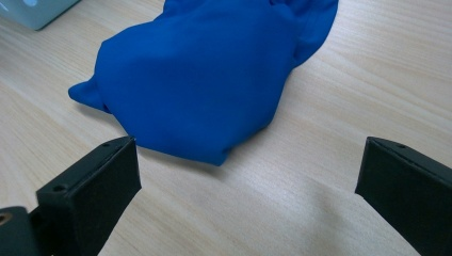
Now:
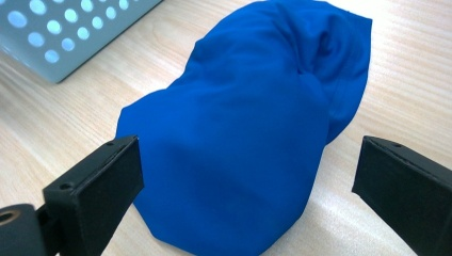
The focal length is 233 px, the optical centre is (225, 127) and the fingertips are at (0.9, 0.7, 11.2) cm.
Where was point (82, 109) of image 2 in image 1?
[64, 51]
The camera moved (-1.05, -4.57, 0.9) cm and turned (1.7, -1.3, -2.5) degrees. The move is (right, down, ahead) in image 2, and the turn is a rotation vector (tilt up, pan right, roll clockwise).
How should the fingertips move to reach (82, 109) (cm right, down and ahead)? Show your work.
Same point in image 1: (64, 51)
Lens distortion: small
Without the rotation = (64, 51) rotated by (-1.7, 1.3, 2.5) degrees = (76, 53)
Shift in y = 53 - 109 = -56 px
Pixels from centre = 53 - 127 = -74 px
Depth = (focal length × move down - pixels from centre × move ahead) / shift = (233 × (-4.57) - (-74) × 0.9) / (-56) = (-1064.81 - (-66.6)) / (-56) = -998.21 / (-56) = 17.8 cm
Right of the camera = (x - centre x) × depth / focal length = (82 - 225) × 17.8 / 233 = -10.9 cm
Down from the camera = (y - centre y) × depth / focal length = (109 - 127) × 17.8 / 233 = -1.4 cm
From the fingertips = (right, down, depth) - fingertips = (-10.9, -1.4, 17.8) - (0.9, 0.7, 11.2) = (-11.8, -2.1, 6.6) cm
Between the fingers? no
